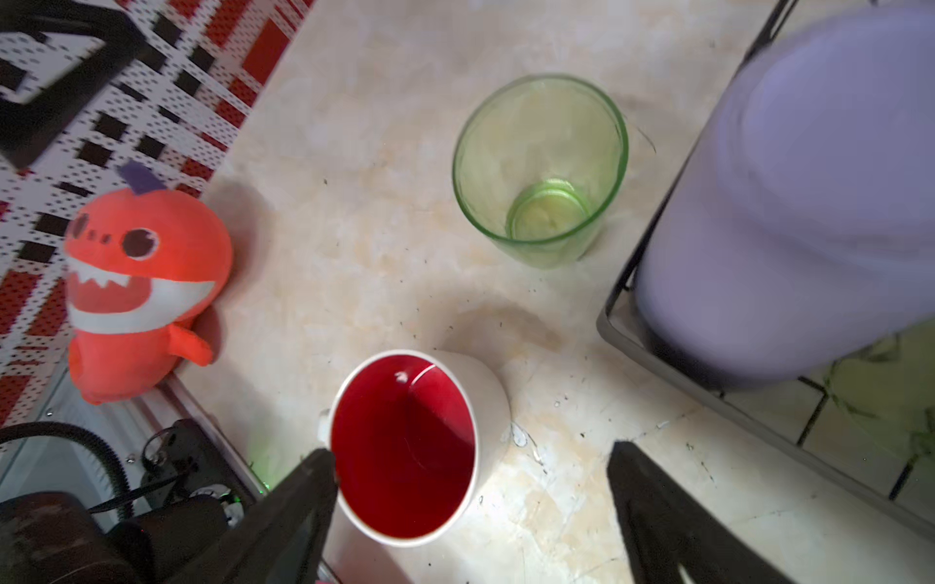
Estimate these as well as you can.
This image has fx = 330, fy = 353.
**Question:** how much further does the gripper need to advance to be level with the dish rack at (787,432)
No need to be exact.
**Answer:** 6 centimetres from the fingertips.

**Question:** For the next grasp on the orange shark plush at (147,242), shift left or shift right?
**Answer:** Left, I think.

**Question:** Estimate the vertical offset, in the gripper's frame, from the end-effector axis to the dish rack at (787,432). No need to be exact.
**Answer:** It's 6 centimetres down in the gripper's frame.

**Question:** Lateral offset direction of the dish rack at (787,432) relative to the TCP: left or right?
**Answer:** Easy: right.

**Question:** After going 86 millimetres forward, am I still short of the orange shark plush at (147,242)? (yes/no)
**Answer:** Yes

